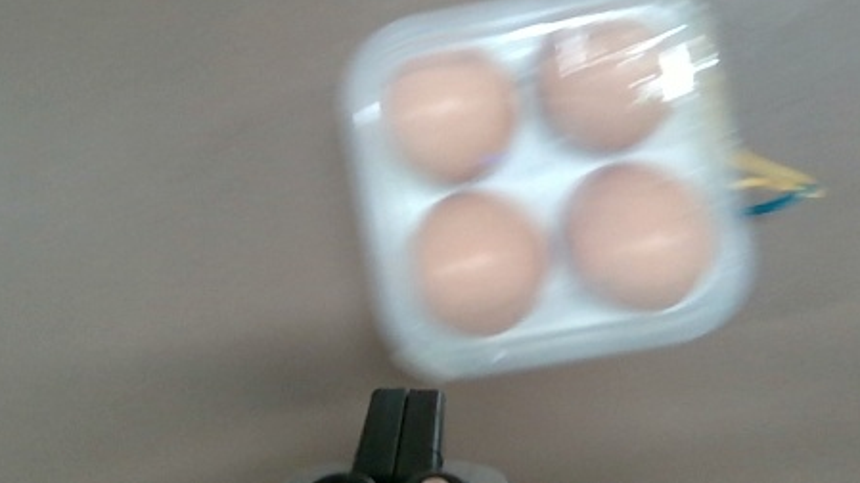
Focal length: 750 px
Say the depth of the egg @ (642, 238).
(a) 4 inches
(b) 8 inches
b
